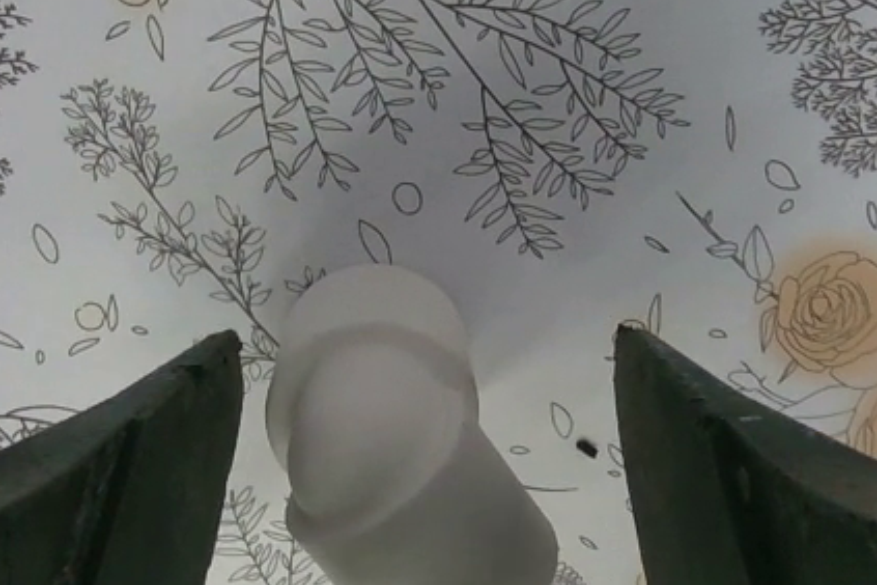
Would you say the white fitting is less than 20 mm from the gripper's fingertips?
=> No.
